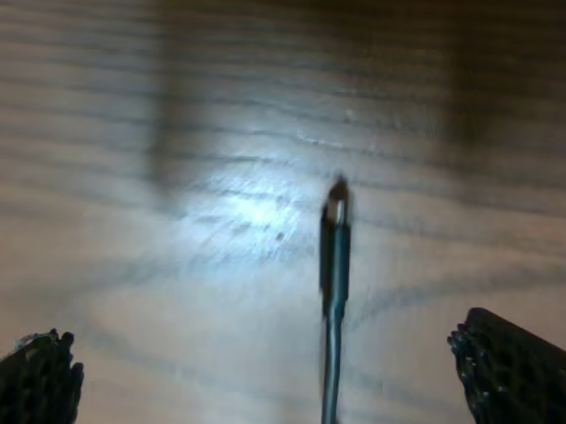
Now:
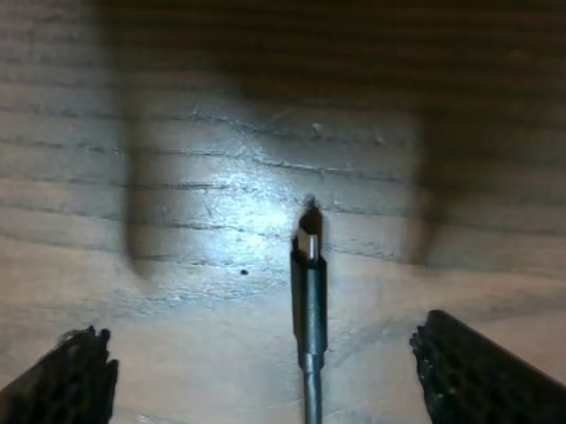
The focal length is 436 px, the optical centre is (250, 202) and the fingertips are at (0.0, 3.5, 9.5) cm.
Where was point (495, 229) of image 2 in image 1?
[493, 207]
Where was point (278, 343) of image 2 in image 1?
[305, 304]
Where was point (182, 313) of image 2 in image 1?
[222, 273]
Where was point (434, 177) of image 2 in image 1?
[442, 159]
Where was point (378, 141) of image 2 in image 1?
[396, 126]
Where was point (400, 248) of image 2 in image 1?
[413, 221]
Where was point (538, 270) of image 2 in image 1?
[531, 246]
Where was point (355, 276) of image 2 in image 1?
[374, 244]
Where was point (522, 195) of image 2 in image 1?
[514, 178]
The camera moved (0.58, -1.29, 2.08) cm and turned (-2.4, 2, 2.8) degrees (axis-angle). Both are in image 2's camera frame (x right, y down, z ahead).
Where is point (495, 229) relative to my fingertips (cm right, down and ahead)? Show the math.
In image 1: (493, 207)
Lens distortion: small
With the camera's turn undone = (493, 207) rotated by (2.4, -2, -2.8) degrees = (473, 178)
Disparity in y = 178 - 229 = -51 px
Pixels from centre = 178 - 202 = -24 px
Depth = (focal length * move down - pixels from centre * move ahead) / disparity = (436 * (-1.29) - (-24) * 2.08) / (-51) = (-562.44 - (-49.92)) / (-51) = -512.52 / (-51) = 10.0 cm
Right of the camera = (x - centre x) * depth / focal length = (495 - 250) * 10.0 / 436 = 5.6 cm
Down from the camera = (y - centre y) * depth / focal length = (229 - 202) * 10.0 / 436 = 0.6 cm
From the fingertips = (right, down, depth) - fingertips = (5.6, 0.6, 10.0) - (0.0, 3.5, 9.5) = (5.6, -2.9, 0.5) cm
Between the fingers? no
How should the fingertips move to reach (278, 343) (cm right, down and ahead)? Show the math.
In image 1: (305, 304)
Lens distortion: small
With the camera's turn undone = (305, 304) rotated by (2.4, -2, -2.8) degrees = (294, 282)
Disparity in y = 282 - 343 = -61 px
Pixels from centre = 282 - 202 = 80 px
Depth = (focal length * move down - pixels from centre * move ahead) / disparity = (436 * (-1.29) - 80 * 2.08) / (-61) = (-562.44 - 166.4) / (-61) = -728.84 / (-61) = 11.9 cm
Right of the camera = (x - centre x) * depth / focal length = (278 - 250) * 11.9 / 436 = 0.8 cm
Down from the camera = (y - centre y) * depth / focal length = (343 - 202) * 11.9 / 436 = 3.8 cm
From the fingertips = (right, down, depth) - fingertips = (0.8, 3.8, 11.9) - (0.0, 3.5, 9.5) = (0.8, 0.3, 2.4) cm
Between the fingers? no
